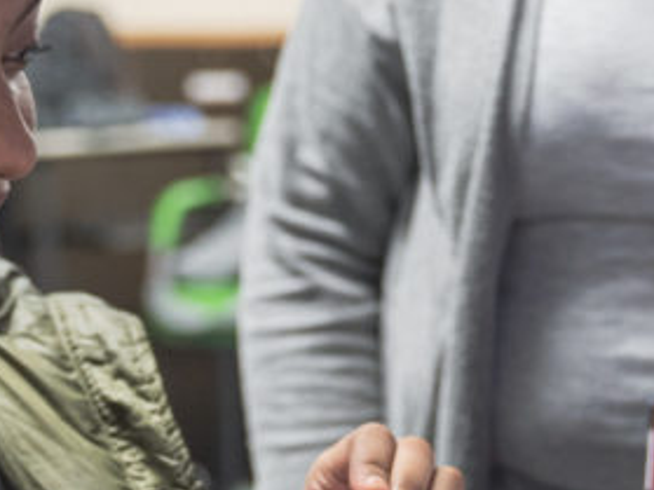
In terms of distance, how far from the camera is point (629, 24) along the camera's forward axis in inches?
56.8

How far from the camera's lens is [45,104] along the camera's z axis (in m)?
5.46

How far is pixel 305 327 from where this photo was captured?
5.22ft

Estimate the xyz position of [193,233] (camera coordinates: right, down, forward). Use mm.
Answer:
(-350, -31, 5557)

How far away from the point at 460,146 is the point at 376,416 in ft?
0.79

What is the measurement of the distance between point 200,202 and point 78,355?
3.97 m

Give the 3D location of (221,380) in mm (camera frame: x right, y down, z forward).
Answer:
(-266, 347, 5351)

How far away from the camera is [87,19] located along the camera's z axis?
18.0ft

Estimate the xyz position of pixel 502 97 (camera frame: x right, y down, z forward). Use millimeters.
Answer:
(122, -102, 1439)

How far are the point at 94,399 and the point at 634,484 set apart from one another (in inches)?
14.8

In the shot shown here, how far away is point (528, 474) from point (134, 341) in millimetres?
302

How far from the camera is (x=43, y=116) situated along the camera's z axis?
5.37 metres

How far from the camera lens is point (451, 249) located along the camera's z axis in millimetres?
1488

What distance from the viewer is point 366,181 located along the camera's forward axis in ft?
5.20

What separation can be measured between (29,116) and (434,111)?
45 centimetres

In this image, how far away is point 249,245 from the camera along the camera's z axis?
163 cm

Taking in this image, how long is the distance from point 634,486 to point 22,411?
1.39ft

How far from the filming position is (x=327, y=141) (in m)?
1.58
